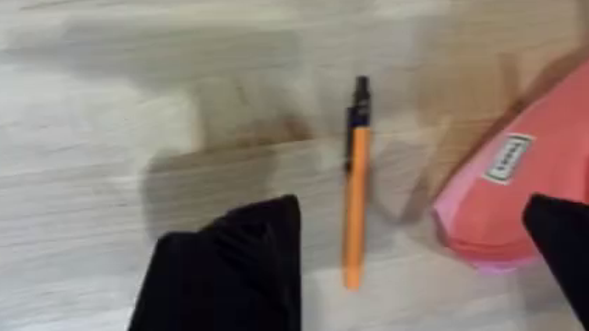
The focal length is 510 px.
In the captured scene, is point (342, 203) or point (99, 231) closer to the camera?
point (99, 231)

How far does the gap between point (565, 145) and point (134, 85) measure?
10.39 inches

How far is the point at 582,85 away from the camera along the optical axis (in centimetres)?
33.5

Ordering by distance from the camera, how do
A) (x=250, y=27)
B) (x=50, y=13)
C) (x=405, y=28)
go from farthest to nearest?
(x=405, y=28)
(x=250, y=27)
(x=50, y=13)

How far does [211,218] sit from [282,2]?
0.477 feet

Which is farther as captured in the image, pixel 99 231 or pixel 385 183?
pixel 385 183

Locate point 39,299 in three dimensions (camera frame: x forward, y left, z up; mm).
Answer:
(305, 153, -81)

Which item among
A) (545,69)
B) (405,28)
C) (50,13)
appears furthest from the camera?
(545,69)

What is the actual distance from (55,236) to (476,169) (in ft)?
0.900

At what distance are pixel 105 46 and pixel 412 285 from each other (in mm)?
262

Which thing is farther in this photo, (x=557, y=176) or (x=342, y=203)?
(x=342, y=203)

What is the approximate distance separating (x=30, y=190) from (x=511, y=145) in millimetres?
304

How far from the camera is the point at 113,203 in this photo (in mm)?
310

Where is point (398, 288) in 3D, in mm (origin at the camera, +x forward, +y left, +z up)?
(367, -76, -89)

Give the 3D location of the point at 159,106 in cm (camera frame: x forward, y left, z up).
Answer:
(31.2, 8.2, 3.6)

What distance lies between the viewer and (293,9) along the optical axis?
0.327 m

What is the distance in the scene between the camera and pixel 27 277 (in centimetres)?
30.2

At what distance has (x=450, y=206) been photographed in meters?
0.351

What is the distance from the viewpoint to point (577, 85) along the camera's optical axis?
33.9 centimetres

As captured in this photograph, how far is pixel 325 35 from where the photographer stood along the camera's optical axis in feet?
1.096

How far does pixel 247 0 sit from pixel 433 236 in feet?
0.686

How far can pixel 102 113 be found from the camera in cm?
30.3

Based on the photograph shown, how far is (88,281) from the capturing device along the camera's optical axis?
312 millimetres
